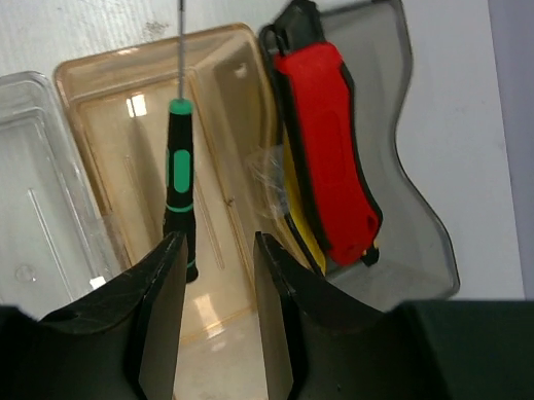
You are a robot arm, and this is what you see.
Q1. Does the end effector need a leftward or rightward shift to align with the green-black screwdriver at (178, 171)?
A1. Going by the photo, left.

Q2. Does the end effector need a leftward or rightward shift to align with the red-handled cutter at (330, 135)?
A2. Going by the photo, right.

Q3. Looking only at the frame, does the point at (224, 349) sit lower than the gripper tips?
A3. Yes.

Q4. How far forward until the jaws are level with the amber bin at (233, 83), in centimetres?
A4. 7.4 centimetres.

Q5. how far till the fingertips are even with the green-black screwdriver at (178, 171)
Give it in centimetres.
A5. 2.1 centimetres in the pointing direction.

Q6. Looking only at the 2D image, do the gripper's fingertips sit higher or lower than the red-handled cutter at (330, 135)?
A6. In the 2D image, the gripper's fingertips appear lower than the red-handled cutter at (330, 135).

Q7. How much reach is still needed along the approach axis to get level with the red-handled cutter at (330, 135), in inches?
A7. I'd say 2.3 inches.

